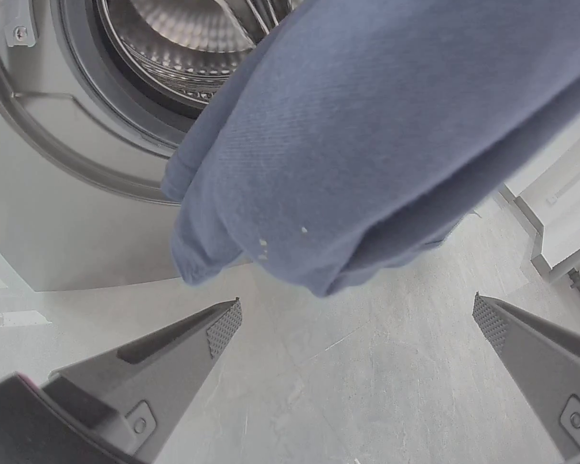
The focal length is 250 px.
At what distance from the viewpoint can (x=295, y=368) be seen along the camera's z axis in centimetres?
45.9

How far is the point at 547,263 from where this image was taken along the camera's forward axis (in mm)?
1099

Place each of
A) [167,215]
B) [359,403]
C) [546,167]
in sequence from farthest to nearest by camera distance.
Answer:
[546,167]
[359,403]
[167,215]

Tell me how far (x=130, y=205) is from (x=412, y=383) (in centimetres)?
64.1

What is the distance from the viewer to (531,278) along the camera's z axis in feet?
3.507

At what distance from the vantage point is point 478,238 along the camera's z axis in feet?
3.444

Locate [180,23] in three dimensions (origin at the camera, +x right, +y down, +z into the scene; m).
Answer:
(-0.204, -0.324, 0.315)

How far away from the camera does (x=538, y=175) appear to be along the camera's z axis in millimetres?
1389

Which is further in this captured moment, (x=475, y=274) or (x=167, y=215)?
(x=475, y=274)

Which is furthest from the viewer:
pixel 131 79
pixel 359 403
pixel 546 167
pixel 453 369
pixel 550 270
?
pixel 546 167

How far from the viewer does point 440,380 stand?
20.92 inches

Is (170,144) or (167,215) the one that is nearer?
(170,144)

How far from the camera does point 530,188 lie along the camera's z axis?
1.555 meters

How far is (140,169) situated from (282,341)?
15.30 inches

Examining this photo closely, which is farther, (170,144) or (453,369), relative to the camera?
(453,369)

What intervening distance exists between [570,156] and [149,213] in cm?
262.9

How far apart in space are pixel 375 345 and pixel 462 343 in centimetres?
33.5

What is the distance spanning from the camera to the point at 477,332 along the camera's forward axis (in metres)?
0.663

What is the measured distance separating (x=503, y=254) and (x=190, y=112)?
1.548 metres

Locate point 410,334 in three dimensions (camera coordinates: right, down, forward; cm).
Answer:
(29.5, 28.0, 58.8)

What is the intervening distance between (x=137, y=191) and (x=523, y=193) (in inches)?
106.19

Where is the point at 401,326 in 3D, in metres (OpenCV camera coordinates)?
(0.274, 0.256, 0.595)

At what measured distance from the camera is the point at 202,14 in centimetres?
31.6
